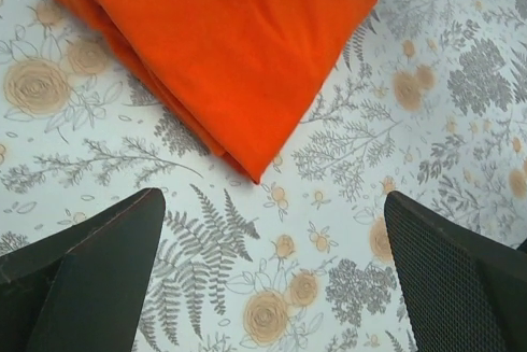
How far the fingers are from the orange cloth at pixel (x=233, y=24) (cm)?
23.5
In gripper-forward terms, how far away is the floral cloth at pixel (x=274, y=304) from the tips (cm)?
3.8
